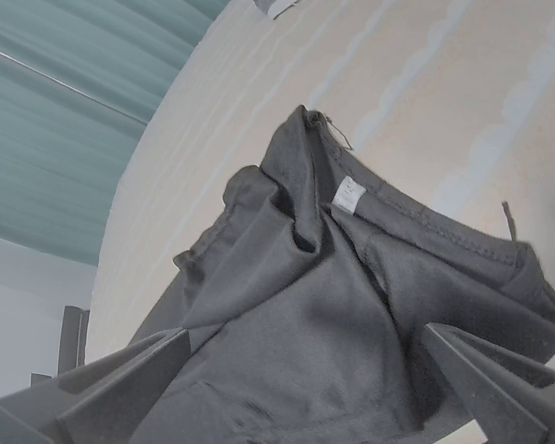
The z-distance from the camera to point (x=160, y=29) is 118 cm.
Measured point to point, point (x=160, y=29) and point (x=214, y=130) are 140 cm apart.
In this image, the depth of point (x=246, y=131) is roughly 28 cm.
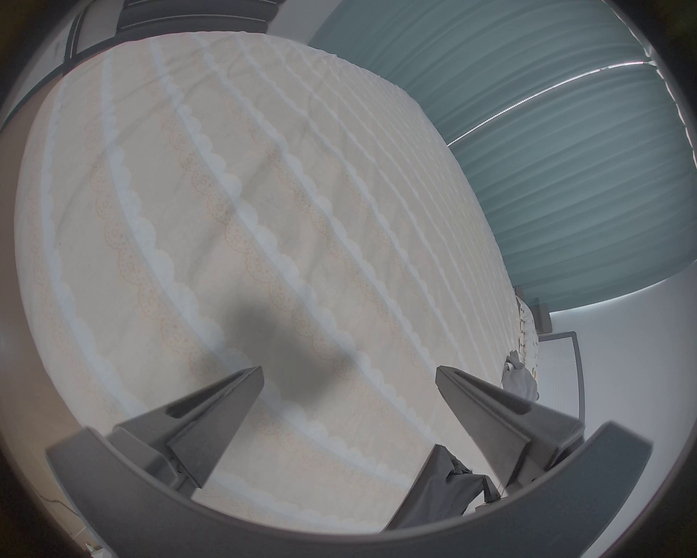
The z-distance from the camera to point (x=176, y=235) is 10 cm.
Measured point to point, point (x=316, y=319) and point (x=379, y=195) are 19 cm apart.
In this image, the depth of point (x=333, y=266) is roughly 18 cm.
